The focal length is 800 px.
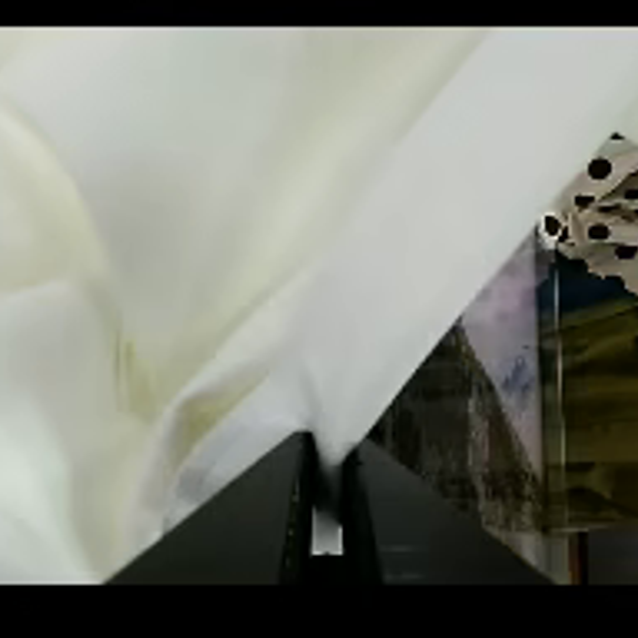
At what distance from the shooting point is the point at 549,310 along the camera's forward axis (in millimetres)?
1096

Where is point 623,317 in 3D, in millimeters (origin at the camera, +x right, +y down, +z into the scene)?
(437, -2, 1157)

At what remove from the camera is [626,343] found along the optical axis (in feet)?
3.905

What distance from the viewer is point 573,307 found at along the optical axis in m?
1.148

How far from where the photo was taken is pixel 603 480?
1368 millimetres

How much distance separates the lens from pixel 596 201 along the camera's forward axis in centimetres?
103.6

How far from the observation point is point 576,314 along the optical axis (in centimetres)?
115.6

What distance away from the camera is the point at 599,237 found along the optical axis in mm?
1075

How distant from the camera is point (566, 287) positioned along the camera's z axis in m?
1.129

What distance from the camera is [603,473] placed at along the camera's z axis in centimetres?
136.1
